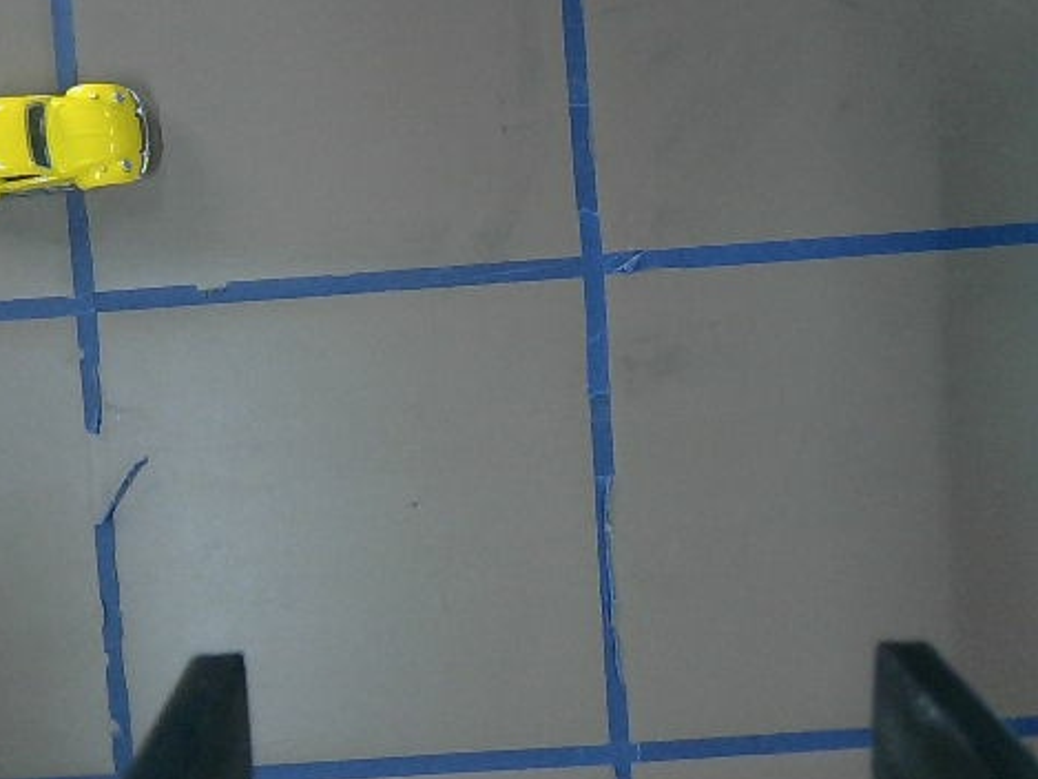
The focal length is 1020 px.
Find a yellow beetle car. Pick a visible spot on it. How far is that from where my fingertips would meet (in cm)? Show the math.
Where the fingertips would meet: pixel (555, 677), depth ≈ 16.0 cm
Yellow beetle car: pixel (9, 144), depth ≈ 45.8 cm
Forward = object depth - fingertip depth = 45.8 - 16.0 = 29.8 cm
Right of the fingertips ≈ -22.4 cm
Down from the fingertips ≈ -12.6 cm
Total distance = √(forward² + right² + down²) = √(29.8² + (-22.4)² + (-12.6)²) = 39.4 cm
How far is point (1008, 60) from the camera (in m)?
0.48
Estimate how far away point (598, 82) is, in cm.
48.9
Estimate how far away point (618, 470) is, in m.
0.50
